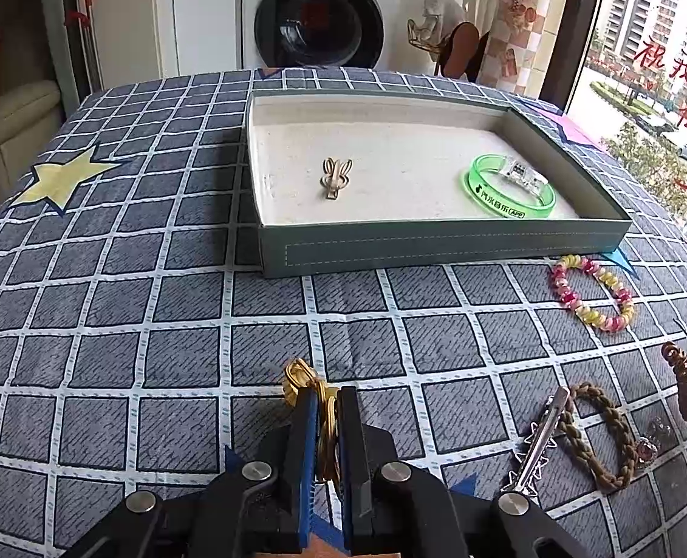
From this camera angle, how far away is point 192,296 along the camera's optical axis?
191 millimetres

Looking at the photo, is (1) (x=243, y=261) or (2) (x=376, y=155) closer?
(1) (x=243, y=261)

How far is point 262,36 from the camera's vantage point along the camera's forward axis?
1.182m

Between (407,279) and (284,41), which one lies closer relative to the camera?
(407,279)

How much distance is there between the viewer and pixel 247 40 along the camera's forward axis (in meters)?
1.209

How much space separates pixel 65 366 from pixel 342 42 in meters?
1.356

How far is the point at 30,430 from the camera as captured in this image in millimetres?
123

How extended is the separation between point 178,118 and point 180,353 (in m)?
0.300

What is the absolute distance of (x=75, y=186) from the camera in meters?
0.260

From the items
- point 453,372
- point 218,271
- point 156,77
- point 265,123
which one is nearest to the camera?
point 453,372

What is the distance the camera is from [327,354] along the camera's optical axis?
0.174m

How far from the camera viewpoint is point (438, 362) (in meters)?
0.177

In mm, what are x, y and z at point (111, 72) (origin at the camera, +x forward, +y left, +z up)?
(868, 704, 655)

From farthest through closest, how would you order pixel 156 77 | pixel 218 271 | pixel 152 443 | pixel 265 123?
pixel 156 77 > pixel 265 123 > pixel 218 271 > pixel 152 443

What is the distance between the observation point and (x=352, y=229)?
189 millimetres

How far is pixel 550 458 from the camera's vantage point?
0.475 feet

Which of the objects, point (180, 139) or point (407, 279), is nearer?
point (407, 279)

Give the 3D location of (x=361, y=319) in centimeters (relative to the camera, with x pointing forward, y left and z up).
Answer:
(19.1, -0.9, -2.0)

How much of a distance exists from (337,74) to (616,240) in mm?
410

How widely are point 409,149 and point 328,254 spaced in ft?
0.569

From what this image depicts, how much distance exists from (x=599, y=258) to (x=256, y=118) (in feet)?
1.080

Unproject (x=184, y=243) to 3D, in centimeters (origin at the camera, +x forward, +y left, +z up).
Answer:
(21.8, 9.9, 2.3)

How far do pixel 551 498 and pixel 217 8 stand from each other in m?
1.586
